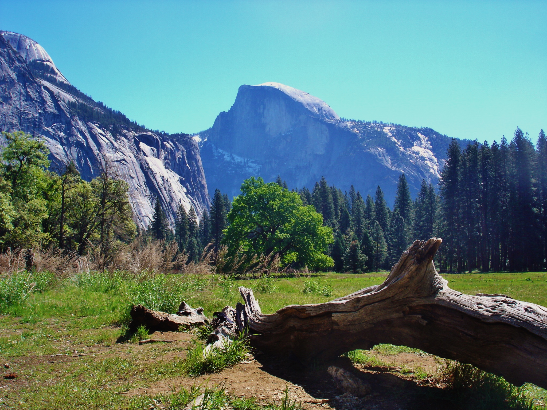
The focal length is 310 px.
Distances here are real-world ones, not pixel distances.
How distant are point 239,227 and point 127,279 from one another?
2025cm

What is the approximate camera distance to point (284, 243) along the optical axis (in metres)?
33.0

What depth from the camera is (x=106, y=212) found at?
24516 millimetres

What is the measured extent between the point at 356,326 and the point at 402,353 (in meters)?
2.18

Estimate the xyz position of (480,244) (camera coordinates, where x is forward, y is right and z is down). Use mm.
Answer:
(44469, 29818, 5710)

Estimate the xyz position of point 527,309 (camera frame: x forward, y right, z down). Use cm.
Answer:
(333, 274, 112)

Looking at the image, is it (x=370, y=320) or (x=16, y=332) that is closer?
(x=370, y=320)

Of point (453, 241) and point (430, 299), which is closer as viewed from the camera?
point (430, 299)

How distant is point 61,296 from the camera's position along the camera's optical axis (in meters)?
9.70

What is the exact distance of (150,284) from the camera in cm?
866

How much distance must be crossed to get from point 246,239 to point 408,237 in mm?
44774

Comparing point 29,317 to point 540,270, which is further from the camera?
point 540,270

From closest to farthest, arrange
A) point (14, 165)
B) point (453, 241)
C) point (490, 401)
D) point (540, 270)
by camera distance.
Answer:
1. point (490, 401)
2. point (14, 165)
3. point (540, 270)
4. point (453, 241)

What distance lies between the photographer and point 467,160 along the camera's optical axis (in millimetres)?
47469

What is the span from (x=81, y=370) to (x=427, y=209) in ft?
206

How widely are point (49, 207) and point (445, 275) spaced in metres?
38.6

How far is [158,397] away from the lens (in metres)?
3.47

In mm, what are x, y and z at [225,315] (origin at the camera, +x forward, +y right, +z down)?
(6203, -973, 2223)

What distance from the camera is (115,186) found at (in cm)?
2341

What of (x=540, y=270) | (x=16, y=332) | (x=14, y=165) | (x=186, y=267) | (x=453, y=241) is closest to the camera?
(x=16, y=332)

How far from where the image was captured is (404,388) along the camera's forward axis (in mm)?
3846

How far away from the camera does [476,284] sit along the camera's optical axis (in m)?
17.4

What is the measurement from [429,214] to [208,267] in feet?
187
